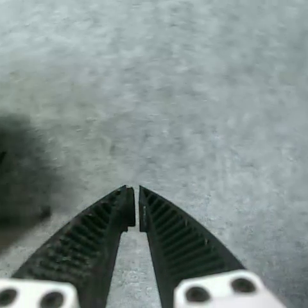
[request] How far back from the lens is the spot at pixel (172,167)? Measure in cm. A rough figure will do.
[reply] 26 centimeters
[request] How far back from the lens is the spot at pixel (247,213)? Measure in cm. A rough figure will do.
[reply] 26 centimeters
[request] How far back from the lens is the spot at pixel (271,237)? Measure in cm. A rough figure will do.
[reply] 26 centimeters
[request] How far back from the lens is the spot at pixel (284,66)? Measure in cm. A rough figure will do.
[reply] 24 centimeters
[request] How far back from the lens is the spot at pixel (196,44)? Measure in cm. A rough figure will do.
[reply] 24 centimeters
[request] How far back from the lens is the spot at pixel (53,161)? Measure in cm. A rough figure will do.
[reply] 26 centimeters
